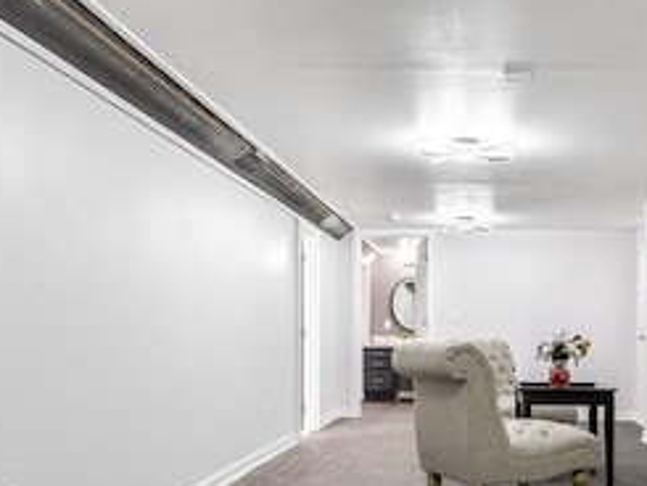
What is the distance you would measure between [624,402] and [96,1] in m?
7.26

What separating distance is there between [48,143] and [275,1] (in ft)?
3.48

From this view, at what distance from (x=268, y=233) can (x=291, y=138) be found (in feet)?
4.01

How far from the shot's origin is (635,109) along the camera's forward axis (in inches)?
150

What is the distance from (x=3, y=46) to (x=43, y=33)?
5.5 inches

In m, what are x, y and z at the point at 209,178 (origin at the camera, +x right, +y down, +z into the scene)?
(-0.65, -0.38, 4.72)

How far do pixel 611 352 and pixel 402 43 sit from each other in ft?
20.6

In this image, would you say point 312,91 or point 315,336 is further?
point 315,336

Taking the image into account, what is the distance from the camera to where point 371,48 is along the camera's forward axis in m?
3.20

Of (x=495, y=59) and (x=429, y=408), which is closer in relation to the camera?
(x=495, y=59)

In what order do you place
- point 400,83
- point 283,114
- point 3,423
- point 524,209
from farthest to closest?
point 524,209
point 283,114
point 400,83
point 3,423

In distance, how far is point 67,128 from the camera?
327 cm

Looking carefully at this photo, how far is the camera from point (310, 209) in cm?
670

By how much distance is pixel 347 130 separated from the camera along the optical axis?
180 inches

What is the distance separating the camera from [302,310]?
7.02 metres

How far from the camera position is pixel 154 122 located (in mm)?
3999

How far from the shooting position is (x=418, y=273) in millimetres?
9995

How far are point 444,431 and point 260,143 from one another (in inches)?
91.7

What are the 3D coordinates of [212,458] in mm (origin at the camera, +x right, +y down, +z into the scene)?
(-657, 1357, 4702)

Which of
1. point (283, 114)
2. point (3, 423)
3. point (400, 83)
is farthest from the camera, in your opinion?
point (283, 114)

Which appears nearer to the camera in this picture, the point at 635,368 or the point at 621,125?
the point at 621,125

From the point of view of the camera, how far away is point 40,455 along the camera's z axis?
9.85ft

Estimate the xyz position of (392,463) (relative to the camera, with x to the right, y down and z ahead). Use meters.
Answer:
(0.55, 1.71, 5.53)
